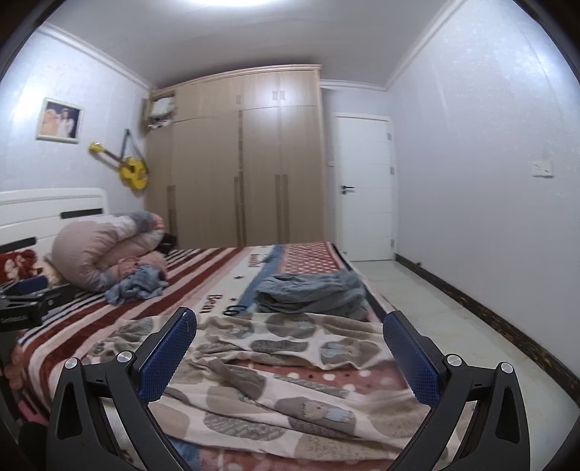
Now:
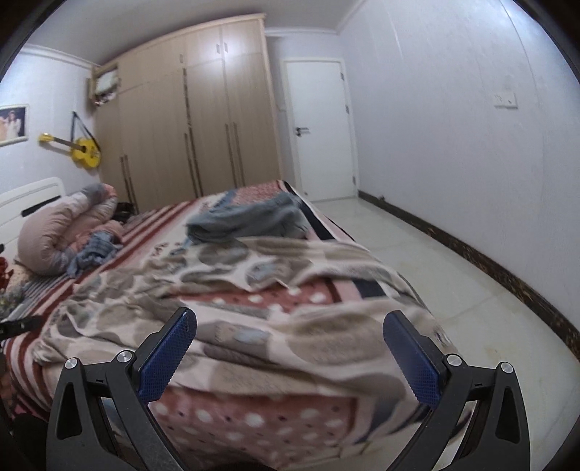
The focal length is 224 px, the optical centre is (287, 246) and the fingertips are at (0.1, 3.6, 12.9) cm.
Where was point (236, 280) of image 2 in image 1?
[311, 357]
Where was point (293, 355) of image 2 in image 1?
[375, 431]
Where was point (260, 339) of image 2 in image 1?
[347, 418]
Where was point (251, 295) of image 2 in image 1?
[325, 373]
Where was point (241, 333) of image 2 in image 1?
[327, 412]
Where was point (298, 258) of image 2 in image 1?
[365, 341]
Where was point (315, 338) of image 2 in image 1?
[392, 418]
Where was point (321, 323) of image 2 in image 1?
[393, 404]
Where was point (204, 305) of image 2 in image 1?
[281, 379]
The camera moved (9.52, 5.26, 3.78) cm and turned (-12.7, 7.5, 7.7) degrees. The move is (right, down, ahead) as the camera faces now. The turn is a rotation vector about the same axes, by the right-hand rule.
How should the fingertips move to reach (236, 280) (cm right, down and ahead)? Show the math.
Match in image 1: (311, 357)
Lens distortion: too large to triangulate
Depth by eye: about 34.9 cm
Right of the camera: about -8.2 cm
Down from the camera: about 5.3 cm
Offset = (right, down, depth) - fingertips = (-8.2, 5.3, 34.9) - (0.1, 3.6, 12.9) = (-8.3, 1.7, 22.0) cm
If I closed now, would that point be between the fingertips? no
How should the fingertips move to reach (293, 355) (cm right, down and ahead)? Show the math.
Match in image 1: (375, 431)
Lens distortion: too large to triangulate
Depth by eye: about 19.7 cm
Right of the camera: about 0.6 cm
Down from the camera: about 10.4 cm
Offset = (right, down, depth) - fingertips = (0.6, 10.4, 19.7) - (0.1, 3.6, 12.9) = (0.5, 6.8, 6.8) cm
If I closed now, would that point be between the fingertips? no
